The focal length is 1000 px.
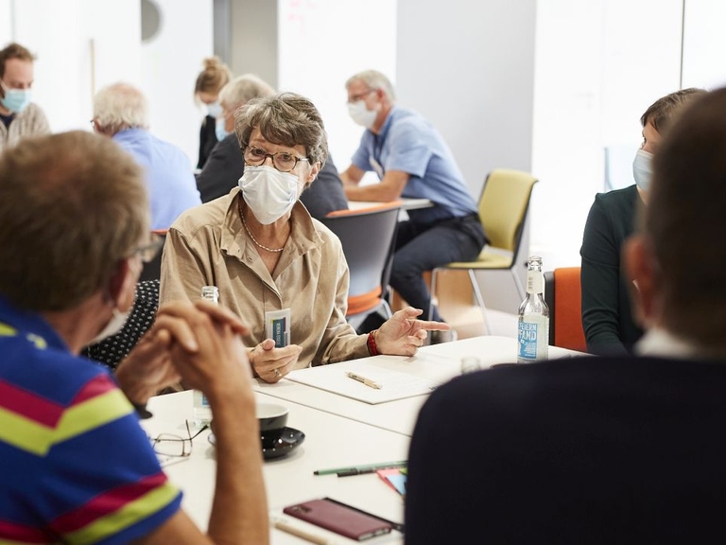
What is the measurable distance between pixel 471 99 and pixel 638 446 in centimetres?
589

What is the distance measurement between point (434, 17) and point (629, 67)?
1538 millimetres

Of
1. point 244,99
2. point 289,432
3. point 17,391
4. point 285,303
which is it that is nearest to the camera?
point 17,391

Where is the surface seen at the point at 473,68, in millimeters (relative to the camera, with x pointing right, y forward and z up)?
(723, 6585, 1340)

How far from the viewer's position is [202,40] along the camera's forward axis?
8998 mm

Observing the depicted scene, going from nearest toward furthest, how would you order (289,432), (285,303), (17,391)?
1. (17,391)
2. (289,432)
3. (285,303)

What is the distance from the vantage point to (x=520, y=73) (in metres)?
6.28

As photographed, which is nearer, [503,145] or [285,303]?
[285,303]

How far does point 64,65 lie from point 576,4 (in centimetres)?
430

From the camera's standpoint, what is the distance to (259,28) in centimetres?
912

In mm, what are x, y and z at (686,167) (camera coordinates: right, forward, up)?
(280, 872, 91)

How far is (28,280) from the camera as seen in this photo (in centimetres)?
109

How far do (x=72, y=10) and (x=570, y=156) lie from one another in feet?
14.8

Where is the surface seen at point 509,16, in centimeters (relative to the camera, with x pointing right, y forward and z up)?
(92, 632, 161)

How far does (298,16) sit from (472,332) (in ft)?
12.1

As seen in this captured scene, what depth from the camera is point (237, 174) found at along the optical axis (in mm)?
4247

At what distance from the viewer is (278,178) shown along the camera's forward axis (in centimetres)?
262

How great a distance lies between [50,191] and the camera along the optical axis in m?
1.07

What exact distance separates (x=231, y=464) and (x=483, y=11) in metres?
5.66

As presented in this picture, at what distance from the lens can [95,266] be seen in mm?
1107

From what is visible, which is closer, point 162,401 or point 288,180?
point 162,401

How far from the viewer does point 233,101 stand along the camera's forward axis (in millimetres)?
5165
